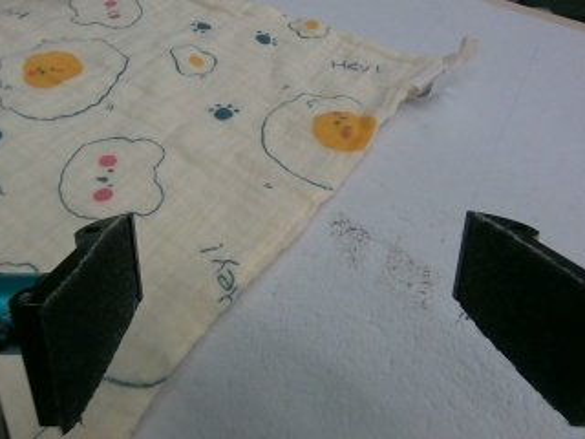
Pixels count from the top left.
**From the camera's point of view, is the spot at pixel (339, 379) or the spot at pixel (335, 203) farther away?**
The spot at pixel (335, 203)

**Between the spot at pixel (282, 350) and the spot at pixel (372, 83), what's closest to the camera?**
The spot at pixel (282, 350)

**I'm trying to tell which is farther from the camera, the spot at pixel (300, 24) or the spot at pixel (457, 147).**
The spot at pixel (300, 24)

**What is the depth value of the spot at pixel (432, 53)?**
28.3 centimeters

**Measure the straight-line distance from the spot at pixel (282, 350) to the spot at pixel (339, 379).**
2.1 centimeters

**Can you estimate how far the spot at pixel (372, 83) is from the spot at pixel (432, 53)?**
6.4 centimeters

